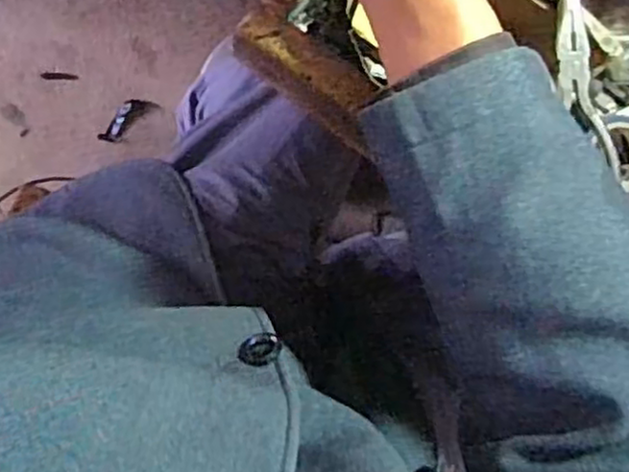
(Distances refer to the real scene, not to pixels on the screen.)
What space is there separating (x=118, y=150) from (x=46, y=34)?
0.200 metres

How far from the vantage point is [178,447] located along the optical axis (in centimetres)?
28.4

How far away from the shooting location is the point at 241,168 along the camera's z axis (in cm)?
54.8

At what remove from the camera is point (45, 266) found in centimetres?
48.1

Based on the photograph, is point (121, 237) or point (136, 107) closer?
point (121, 237)

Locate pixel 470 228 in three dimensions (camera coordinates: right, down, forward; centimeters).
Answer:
(6.5, -0.4, 31.5)

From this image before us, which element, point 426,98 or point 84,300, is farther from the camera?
point 84,300

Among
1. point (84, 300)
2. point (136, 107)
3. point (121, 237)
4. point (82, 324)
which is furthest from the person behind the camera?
point (136, 107)

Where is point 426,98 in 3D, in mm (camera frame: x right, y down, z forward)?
(47, -59, 309)

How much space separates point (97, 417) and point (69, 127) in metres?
0.813

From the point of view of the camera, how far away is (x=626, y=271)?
0.308 m

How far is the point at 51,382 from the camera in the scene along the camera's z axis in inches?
10.17

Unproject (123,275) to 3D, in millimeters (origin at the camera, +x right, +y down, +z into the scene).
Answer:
(-128, 26, 483)

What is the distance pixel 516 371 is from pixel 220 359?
5.73 inches

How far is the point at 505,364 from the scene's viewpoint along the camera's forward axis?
1.089 feet

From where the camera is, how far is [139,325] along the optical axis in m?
0.389

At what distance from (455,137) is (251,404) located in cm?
14.2

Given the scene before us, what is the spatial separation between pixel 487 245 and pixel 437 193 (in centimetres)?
2.9

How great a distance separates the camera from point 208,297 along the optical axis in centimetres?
48.5

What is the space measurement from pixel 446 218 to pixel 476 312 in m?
0.045

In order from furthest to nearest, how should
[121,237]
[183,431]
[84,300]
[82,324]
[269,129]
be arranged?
[269,129], [121,237], [84,300], [82,324], [183,431]

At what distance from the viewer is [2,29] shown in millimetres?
979
